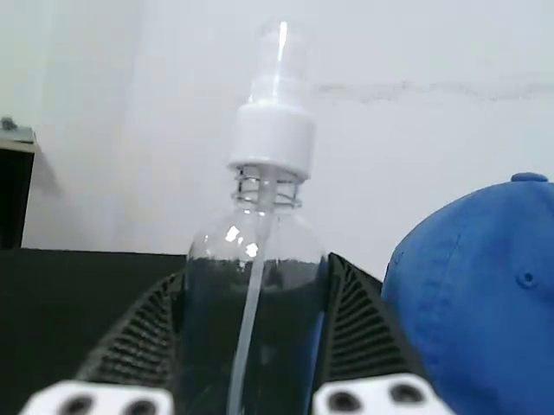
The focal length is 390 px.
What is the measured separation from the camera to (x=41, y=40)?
1.420 metres

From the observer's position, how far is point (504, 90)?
470 millimetres

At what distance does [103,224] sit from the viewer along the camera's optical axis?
1.180 m

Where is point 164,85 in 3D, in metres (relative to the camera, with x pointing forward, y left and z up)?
(0.988, 0.271, 0.297)

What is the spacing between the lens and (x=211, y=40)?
0.865 metres

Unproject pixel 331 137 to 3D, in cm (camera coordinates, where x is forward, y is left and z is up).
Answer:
(59.7, -9.1, 10.1)

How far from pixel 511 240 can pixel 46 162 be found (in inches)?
63.73

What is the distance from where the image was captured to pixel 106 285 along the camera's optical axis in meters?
0.257

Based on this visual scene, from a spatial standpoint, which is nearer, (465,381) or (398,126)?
(465,381)

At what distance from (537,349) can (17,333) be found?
225 mm

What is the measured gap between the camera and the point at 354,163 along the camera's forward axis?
56.1 centimetres

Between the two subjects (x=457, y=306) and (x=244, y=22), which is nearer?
(x=457, y=306)

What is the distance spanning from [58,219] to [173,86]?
762 millimetres

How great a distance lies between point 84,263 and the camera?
281 millimetres

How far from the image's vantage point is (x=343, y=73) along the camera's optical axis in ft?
1.964

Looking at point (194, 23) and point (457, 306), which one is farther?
point (194, 23)

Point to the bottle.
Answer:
[252, 328]

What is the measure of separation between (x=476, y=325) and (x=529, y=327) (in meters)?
0.019
